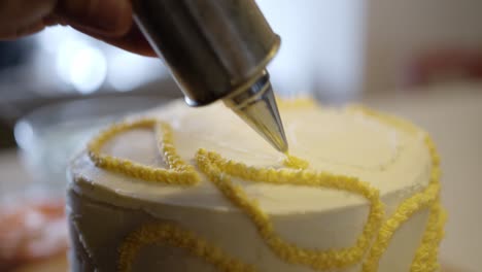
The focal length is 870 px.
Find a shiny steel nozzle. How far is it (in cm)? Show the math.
Position in the image: (261, 111)
Opposite edges: (246, 89), (285, 151)
Apparent size = sqrt((285 - 246)**2 + (151 - 89)**2) = 73 px
Real size ~ 2.6 cm
Distance from the camera = focal length * real size / apparent size = 870 * 2.6 / 73 = 31.0 cm
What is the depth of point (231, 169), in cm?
31.3
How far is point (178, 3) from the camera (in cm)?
28.6
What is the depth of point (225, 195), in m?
0.306
